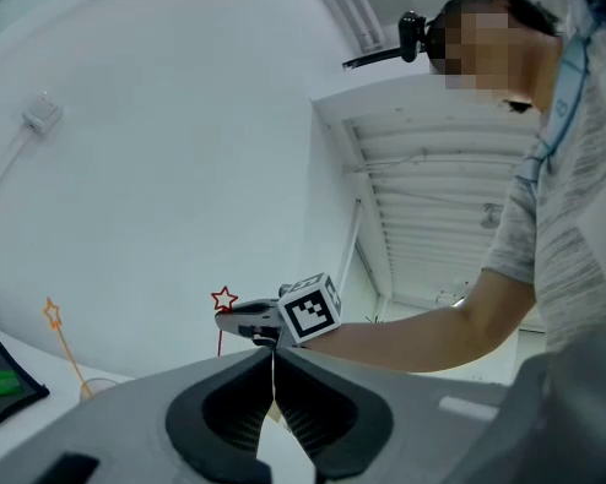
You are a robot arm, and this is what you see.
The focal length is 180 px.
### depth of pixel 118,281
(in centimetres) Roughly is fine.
about 35 cm

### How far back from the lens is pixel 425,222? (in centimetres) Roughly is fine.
about 219 cm

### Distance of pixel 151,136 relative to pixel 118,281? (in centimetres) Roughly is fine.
about 44 cm

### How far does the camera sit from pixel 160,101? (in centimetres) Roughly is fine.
about 41 cm

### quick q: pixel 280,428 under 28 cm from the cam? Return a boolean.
false

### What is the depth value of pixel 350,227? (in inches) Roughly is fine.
about 75 in

